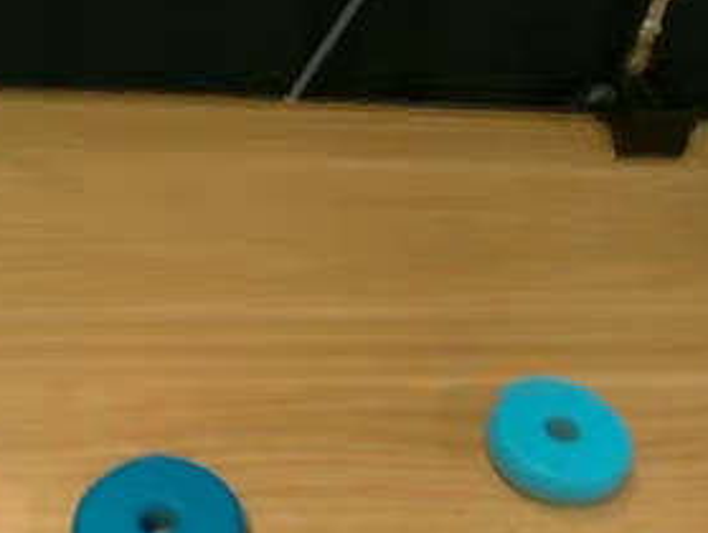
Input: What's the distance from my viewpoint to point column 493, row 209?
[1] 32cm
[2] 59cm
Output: [2]
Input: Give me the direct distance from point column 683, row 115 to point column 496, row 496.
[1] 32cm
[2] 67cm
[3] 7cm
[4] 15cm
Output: [1]
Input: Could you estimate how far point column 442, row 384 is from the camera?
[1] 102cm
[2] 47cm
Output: [2]
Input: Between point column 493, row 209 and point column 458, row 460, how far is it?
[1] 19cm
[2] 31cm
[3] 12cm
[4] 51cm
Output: [1]
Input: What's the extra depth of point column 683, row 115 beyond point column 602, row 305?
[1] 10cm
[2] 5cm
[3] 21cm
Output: [1]
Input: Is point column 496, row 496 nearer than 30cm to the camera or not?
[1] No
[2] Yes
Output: [1]
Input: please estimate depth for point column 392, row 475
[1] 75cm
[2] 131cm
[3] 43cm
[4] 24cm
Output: [3]
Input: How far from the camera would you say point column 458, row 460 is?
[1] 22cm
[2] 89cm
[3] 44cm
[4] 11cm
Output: [3]
